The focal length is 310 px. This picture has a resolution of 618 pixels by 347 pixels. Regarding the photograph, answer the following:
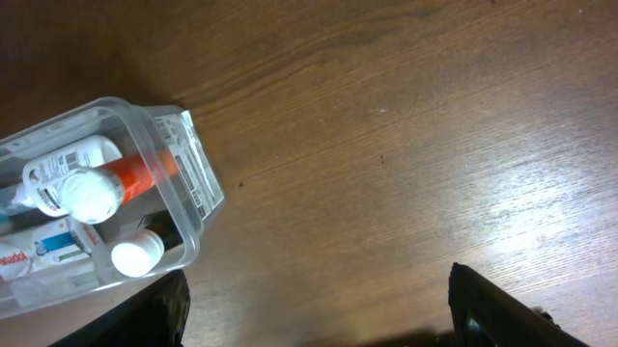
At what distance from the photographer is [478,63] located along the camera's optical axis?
261 mm

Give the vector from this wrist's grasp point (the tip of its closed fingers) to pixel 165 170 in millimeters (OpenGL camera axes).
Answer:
(-99, 36, -127)

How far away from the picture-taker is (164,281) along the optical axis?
0.273 feet

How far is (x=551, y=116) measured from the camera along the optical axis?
26.5cm

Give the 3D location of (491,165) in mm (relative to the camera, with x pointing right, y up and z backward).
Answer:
(168, 6, -283)

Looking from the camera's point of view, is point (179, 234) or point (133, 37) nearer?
point (179, 234)

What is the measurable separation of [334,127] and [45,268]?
0.352m

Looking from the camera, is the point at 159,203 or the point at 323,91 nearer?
the point at 323,91

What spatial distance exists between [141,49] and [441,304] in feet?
1.293

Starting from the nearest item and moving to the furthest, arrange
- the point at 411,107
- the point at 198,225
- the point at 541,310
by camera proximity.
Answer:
the point at 198,225 → the point at 411,107 → the point at 541,310

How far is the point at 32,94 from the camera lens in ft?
1.048

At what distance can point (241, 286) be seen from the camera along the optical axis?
354mm

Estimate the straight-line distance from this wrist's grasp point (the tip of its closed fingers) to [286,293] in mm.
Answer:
275

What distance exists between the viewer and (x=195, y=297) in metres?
0.367

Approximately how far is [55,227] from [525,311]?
0.400 meters

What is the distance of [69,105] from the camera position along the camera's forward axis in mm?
317

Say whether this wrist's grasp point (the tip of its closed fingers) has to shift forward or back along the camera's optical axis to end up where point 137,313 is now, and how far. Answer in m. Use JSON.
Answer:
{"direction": "back", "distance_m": 0.025}

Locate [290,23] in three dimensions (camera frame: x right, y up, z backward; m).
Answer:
(-0.014, 0.129, -0.270)

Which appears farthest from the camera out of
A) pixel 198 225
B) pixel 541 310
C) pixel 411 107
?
pixel 541 310

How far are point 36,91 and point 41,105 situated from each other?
0.015m

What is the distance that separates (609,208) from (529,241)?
0.070 metres

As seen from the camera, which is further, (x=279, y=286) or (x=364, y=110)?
(x=279, y=286)

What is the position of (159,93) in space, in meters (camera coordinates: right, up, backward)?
(-0.141, 0.077, -0.302)

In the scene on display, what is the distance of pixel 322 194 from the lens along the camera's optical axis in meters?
0.311

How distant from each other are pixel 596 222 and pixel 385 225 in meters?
0.190

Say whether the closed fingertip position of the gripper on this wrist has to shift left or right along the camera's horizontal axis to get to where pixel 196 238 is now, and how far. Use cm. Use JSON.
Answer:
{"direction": "left", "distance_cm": 8.1}

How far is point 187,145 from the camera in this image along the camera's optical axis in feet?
0.865
